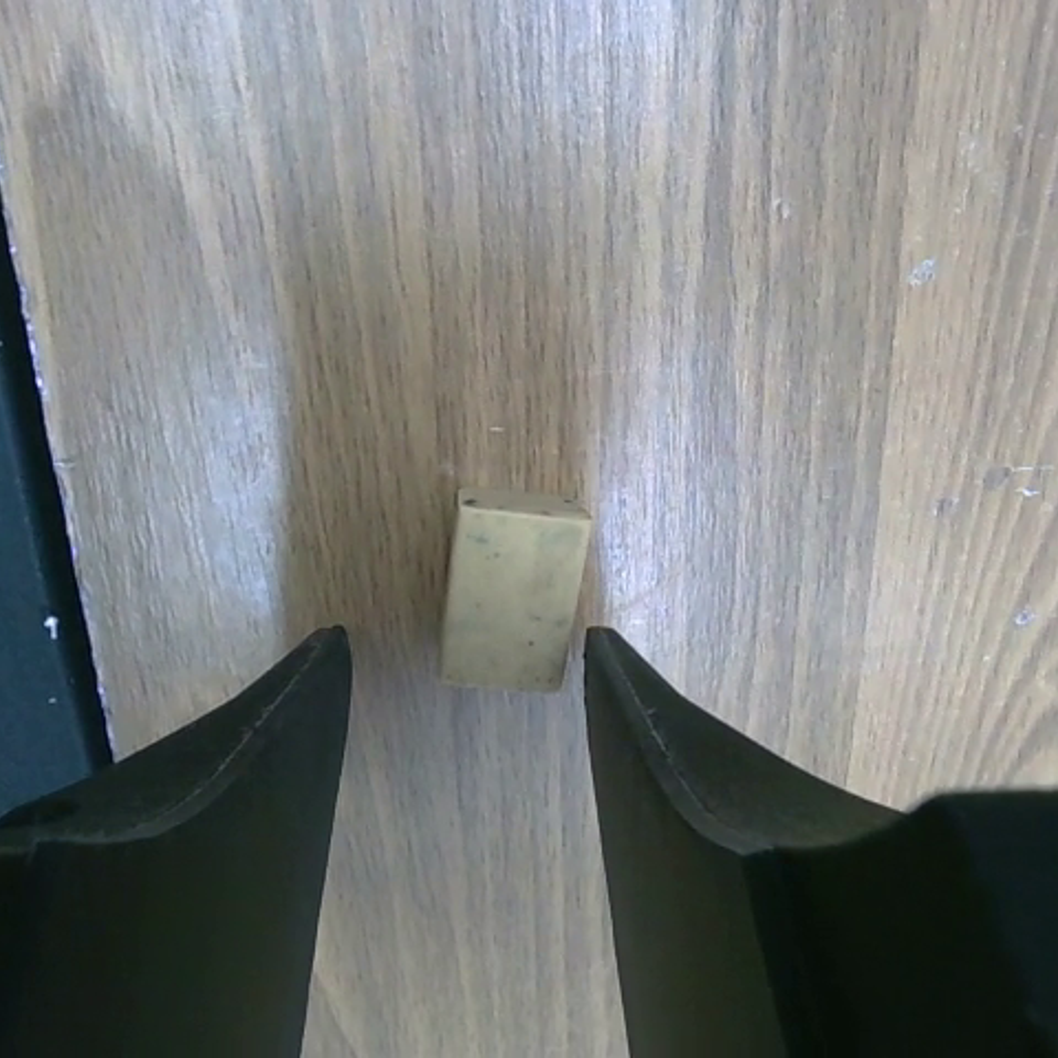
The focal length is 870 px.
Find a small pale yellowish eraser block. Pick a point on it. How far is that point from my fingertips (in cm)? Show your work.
Where the fingertips would meet: at (464, 648), depth ≈ 14.9 cm
Small pale yellowish eraser block: at (521, 541), depth ≈ 14.0 cm
Forward = object depth − fingertip depth = 14.0 − 14.9 = -0.9 cm
Right of the fingertips ≈ 1.0 cm
Down from the fingertips ≈ -1.8 cm
Total distance = √(forward² + right² + down²) = √((-0.9)² + 1.0² + (-1.8)²) = 2.2 cm
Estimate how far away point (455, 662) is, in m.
0.146
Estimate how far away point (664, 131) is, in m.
0.132
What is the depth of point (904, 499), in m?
0.155
